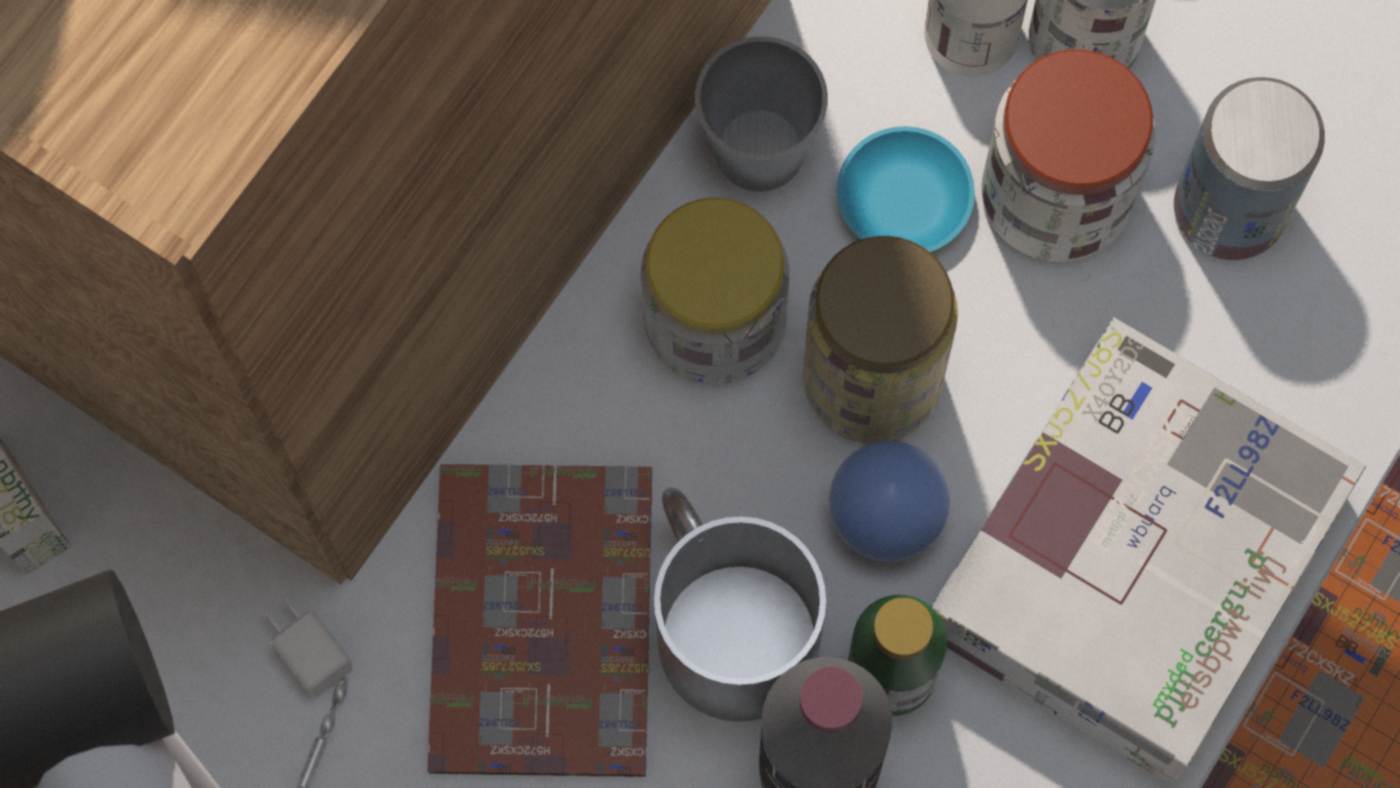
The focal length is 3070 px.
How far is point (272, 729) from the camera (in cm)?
168.9
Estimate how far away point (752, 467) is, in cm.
173.0
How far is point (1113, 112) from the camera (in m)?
1.663
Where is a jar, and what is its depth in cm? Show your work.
Location: (878, 339)
Edge pixels: (806, 333), (951, 345)
Span in pixels = sqrt((951 - 806)^2 + (345 - 333)^2) = 145 px
Physical span: about 7.7 cm
Distance = focal length * physical span / span in pixels = 3070 * 7.7 / 145 = 163.0 cm
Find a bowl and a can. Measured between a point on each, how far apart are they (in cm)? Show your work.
Bowl: at (906, 187), depth: about 177.4 cm
Can: at (1248, 167), depth: about 165.0 cm
Offset across the image: about 17.6 cm
Depth offset = 177.4 - 165.0 = 12.4 cm
Straight-line distance = sqrt(offset across the image^2 + depth offset^2) = sqrt(17.6^2 + 12.4^2) = 21.5 cm
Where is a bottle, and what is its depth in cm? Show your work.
Location: (900, 649)
Edge pixels: (868, 606), (933, 688)
Span in pixels = sqrt((933 - 868)^2 + (688 - 606)^2) = 105 px
Physical span: about 5.8 cm
Distance = focal length * physical span / span in pixels = 3070 * 5.8 / 105 = 169.6 cm
